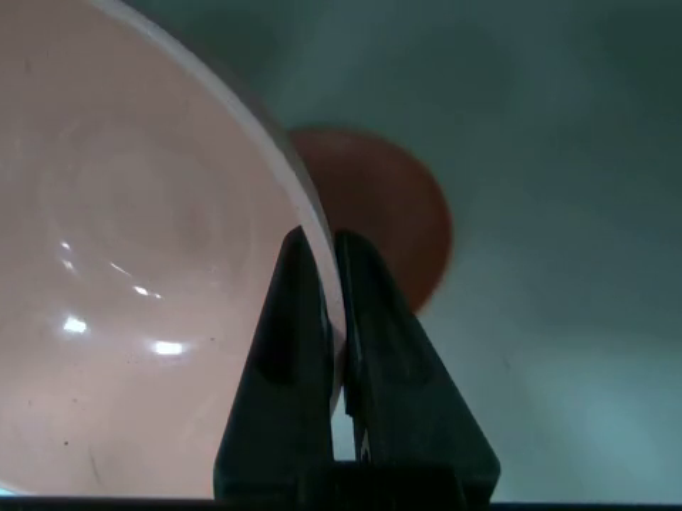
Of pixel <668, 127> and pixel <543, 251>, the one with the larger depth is pixel <668, 127>.
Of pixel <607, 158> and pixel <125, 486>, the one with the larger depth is pixel <607, 158>.
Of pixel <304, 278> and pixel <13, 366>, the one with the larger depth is pixel <13, 366>.
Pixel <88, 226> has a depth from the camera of fourteen centimetres.
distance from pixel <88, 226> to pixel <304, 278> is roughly nine centimetres
